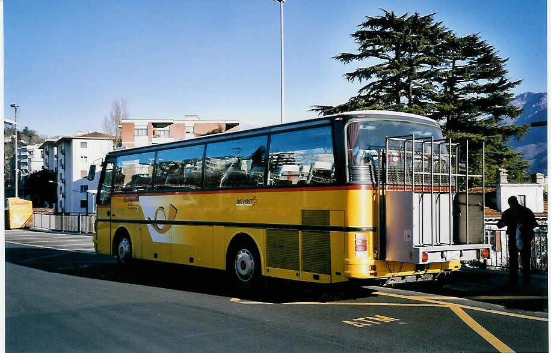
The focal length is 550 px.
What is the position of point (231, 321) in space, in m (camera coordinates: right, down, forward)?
(-0.64, 2.14, 8.09)

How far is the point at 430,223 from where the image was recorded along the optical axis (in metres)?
8.99

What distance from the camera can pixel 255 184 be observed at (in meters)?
10.6

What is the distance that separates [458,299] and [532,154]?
1693 centimetres

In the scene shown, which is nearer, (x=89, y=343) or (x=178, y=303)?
(x=89, y=343)

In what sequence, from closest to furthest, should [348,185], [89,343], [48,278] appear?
[89,343]
[348,185]
[48,278]

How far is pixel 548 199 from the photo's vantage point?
24.0ft

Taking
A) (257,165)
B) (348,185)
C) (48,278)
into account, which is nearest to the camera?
(348,185)

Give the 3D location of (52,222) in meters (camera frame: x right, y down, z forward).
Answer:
(-15.08, 3.10, 37.16)

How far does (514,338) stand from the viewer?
6895mm

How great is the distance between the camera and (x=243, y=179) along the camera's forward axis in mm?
10891

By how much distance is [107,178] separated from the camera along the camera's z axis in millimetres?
15812

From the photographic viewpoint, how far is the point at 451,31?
22953mm

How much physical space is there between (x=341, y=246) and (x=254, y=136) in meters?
3.08

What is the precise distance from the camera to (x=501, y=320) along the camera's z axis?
7.92 m

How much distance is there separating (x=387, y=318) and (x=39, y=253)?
51.3 feet

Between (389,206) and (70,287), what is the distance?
23.0 feet

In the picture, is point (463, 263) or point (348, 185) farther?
point (463, 263)

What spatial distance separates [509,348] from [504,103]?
20.9 m

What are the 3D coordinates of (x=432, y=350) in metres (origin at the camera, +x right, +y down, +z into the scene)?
(1.83, 2.03, 6.41)

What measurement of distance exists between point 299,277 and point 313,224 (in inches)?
39.8

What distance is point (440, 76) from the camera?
23516 mm
